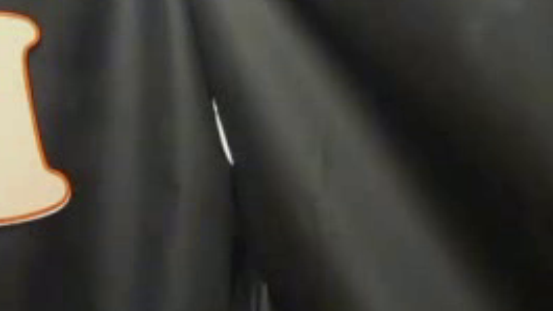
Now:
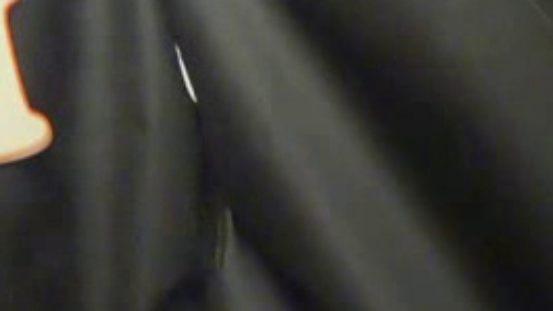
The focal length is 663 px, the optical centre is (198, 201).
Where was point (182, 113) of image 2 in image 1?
[217, 177]
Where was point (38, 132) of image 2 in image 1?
[56, 192]
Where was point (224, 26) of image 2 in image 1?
[265, 76]
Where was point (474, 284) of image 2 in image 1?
out of view
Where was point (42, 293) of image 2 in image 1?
out of view
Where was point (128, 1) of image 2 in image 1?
[160, 46]
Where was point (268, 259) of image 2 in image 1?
out of view
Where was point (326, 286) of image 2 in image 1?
out of view
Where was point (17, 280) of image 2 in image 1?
out of view
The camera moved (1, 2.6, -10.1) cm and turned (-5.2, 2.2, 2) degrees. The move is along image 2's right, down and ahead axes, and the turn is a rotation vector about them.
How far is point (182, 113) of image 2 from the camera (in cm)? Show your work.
Same point in image 1: (217, 177)
Lens distortion: too large to triangulate
Depth: about 105.7 cm
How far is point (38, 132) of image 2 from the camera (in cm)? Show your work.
Same point in image 1: (56, 192)
Lens distortion: too large to triangulate
Depth: about 94.4 cm
